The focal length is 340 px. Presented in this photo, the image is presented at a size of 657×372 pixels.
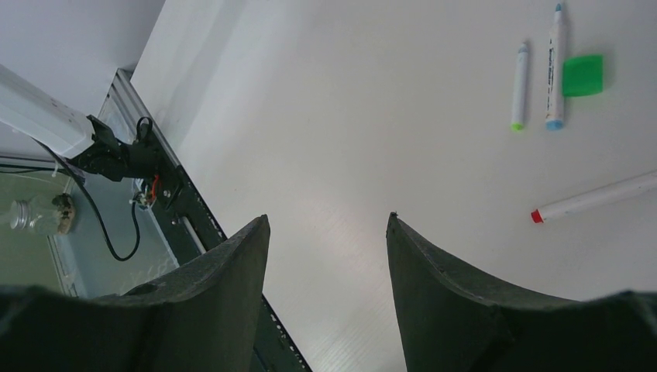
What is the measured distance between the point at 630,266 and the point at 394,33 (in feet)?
1.036

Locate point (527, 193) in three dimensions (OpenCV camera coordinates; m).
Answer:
(0.178, 0.007, 0.301)

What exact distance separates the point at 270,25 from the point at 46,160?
2.345ft

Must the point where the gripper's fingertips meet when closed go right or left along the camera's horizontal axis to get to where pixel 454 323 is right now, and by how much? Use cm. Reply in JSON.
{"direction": "right", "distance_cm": 2.7}

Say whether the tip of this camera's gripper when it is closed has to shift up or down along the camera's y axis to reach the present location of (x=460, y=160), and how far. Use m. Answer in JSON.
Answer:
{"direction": "up", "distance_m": 0.042}

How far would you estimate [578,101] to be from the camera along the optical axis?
28.4 cm

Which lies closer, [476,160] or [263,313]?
[476,160]

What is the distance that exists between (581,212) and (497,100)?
12.4 cm

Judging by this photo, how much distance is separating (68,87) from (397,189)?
2.637 ft

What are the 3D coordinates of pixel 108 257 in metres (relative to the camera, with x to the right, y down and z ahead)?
(-0.505, 0.162, 0.748)

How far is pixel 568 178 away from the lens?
284 millimetres

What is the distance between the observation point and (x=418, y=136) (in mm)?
363

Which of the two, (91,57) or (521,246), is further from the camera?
(91,57)

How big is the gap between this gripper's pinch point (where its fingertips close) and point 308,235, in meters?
0.294

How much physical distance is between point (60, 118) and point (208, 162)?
0.211m

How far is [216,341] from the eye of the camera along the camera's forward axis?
7.9 centimetres

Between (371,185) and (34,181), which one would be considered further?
(34,181)

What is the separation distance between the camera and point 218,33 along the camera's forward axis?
1.904ft

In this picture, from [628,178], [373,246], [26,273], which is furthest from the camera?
[26,273]

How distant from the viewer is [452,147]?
342 millimetres

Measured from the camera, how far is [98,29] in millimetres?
710

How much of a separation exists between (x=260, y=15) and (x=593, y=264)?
0.528 meters

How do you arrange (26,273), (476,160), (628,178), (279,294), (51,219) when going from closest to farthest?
(628,178), (476,160), (279,294), (51,219), (26,273)

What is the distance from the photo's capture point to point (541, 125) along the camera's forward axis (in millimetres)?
298

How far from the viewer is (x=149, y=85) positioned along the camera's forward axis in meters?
0.703

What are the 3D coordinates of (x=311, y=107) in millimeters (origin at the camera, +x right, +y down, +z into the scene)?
(-26, -106, 450)

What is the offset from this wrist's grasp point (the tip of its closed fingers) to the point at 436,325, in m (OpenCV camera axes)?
(0.027, 0.017, -0.069)
